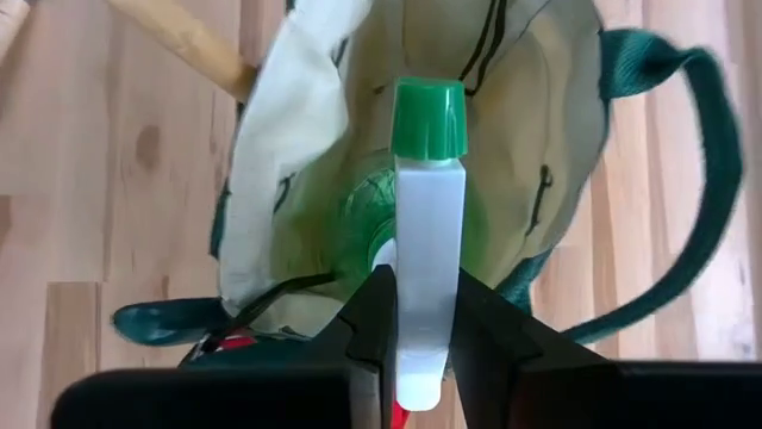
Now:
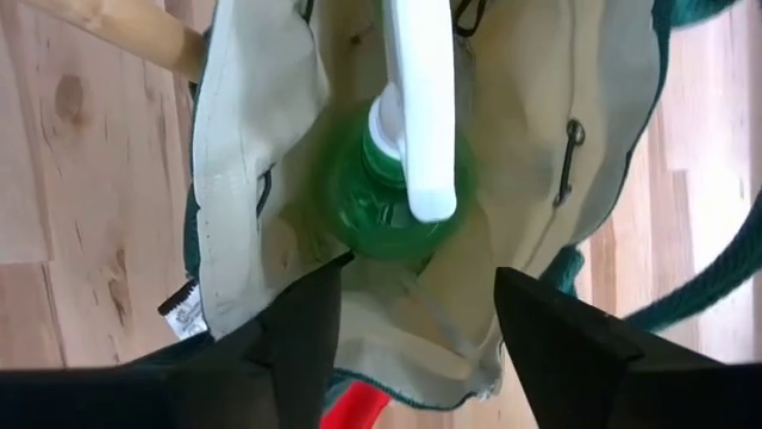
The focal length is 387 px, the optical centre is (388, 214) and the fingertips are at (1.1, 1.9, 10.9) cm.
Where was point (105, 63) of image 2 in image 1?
[182, 115]
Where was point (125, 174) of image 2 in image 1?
[181, 213]
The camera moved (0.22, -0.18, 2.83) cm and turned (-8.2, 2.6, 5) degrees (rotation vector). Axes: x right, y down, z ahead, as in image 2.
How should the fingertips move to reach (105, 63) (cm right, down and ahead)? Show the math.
In image 1: (182, 115)
Lens distortion: small
Without the rotation = (182, 115) rotated by (8.2, -2.6, -5) degrees = (138, 71)
Disparity in x = 138 - 105 = 33 px
Pixels from centre = 138 - 388 = -250 px
Depth = (focal length * move right - pixels from centre * move ahead) / disparity = (387 * 0.22 - (-250) * 2.83) / 33 = (85.14 - (-707.5)) / 33 = 792.64 / 33 = 24.0 cm
Right of the camera ~ -17.8 cm
Down from the camera ~ -9.5 cm
From the fingertips = (right, down, depth) - fingertips = (-17.8, -9.5, 24.0) - (1.1, 1.9, 10.9) = (-18.9, -11.4, 13.1) cm
Would the fingertips close on that exact spot? no
